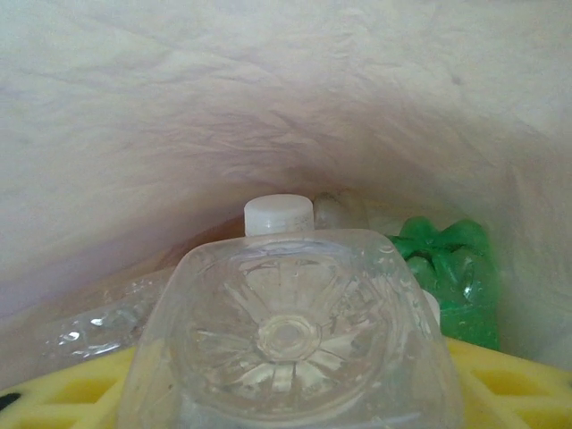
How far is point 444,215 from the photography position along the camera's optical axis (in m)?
0.19

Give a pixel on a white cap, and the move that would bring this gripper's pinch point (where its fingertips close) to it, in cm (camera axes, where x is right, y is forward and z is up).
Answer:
(279, 215), offset (-0.5, 3.2, 3.6)

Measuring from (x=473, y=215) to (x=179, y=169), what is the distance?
0.14 meters

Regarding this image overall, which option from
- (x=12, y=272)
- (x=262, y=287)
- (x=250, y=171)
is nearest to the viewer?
(x=262, y=287)

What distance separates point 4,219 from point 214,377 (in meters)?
0.08

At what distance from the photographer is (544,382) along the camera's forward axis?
0.06m

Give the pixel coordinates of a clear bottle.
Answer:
(290,332)

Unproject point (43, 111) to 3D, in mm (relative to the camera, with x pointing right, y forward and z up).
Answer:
(-56, 79, 24)

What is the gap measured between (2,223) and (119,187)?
0.04 metres

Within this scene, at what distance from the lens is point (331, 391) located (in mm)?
68

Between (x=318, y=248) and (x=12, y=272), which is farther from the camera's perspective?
(x=12, y=272)

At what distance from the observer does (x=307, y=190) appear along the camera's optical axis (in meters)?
0.19

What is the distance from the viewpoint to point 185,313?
0.262ft

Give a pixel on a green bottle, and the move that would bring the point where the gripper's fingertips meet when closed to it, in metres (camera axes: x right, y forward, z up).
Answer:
(447, 263), offset (0.076, 0.078, 0.013)

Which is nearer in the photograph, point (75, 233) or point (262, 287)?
point (262, 287)

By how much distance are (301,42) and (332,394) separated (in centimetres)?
7.6

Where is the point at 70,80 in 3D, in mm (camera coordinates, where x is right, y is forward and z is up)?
(-48, 76, 29)

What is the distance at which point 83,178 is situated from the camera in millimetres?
107

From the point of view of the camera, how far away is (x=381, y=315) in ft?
0.26

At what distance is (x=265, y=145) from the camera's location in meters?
0.14
